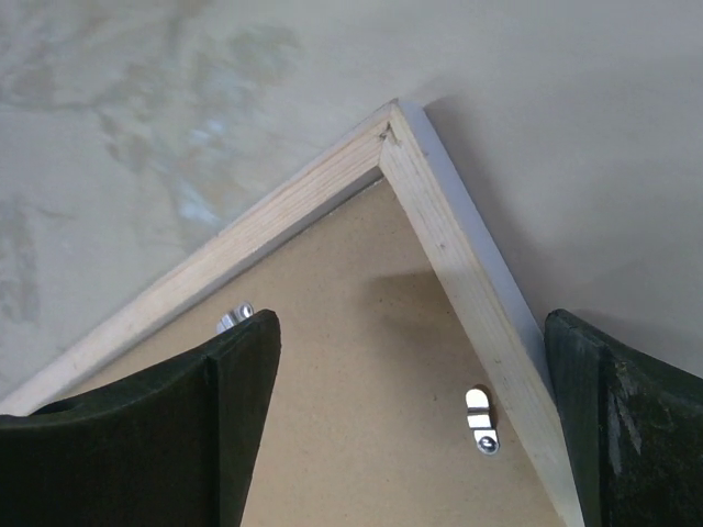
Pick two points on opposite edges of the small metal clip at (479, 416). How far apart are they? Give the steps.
True size ≈ 2.4 cm
Edge pixels: (473, 389), (488, 454)
Size in the image = √((488 - 473)² + (454 - 389)²) = 67 px
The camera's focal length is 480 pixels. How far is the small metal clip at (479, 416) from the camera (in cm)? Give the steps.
Depth = focal length · true size / size in the image = 480 · 2.4 / 67 = 17.2 cm
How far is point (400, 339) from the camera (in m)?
0.172
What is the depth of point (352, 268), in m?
0.177
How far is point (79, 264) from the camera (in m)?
0.262
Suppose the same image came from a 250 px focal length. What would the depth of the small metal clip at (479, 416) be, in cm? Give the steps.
Depth = focal length · true size / size in the image = 250 · 2.4 / 67 = 9.0 cm
